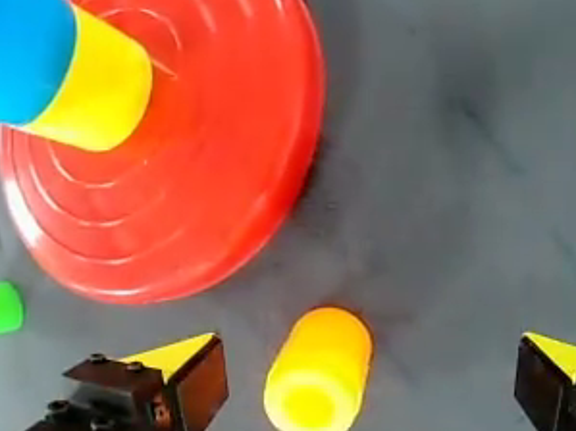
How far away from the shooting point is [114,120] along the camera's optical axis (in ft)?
0.46

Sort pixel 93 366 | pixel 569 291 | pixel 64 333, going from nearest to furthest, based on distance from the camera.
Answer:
1. pixel 93 366
2. pixel 569 291
3. pixel 64 333

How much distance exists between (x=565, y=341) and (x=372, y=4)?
0.16 metres

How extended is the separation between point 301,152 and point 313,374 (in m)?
0.07

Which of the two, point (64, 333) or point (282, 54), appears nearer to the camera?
point (282, 54)

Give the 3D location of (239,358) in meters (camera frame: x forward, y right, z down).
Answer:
(0.161, -0.022, 0.059)

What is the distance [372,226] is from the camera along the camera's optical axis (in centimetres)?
14.7

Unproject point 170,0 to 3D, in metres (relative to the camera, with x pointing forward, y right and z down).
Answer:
(0.144, -0.052, -0.084)

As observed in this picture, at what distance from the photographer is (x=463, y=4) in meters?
0.14

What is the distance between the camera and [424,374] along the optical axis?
14.3 cm

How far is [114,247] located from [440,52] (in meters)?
0.15

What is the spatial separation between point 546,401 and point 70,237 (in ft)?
0.58

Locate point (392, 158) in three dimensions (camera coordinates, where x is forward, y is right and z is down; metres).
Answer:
(0.145, 0.038, -0.021)

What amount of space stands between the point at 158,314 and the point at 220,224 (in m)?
0.06

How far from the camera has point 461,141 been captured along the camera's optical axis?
0.14 meters

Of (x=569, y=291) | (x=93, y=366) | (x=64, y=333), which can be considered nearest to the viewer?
(x=93, y=366)

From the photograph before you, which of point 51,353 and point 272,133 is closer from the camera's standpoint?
point 272,133

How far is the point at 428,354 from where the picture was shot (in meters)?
0.14

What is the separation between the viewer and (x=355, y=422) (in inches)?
5.87

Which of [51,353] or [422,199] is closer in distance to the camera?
[422,199]

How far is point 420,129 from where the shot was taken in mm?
142

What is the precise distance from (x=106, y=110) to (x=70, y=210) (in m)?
0.05

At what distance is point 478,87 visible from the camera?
13.6cm
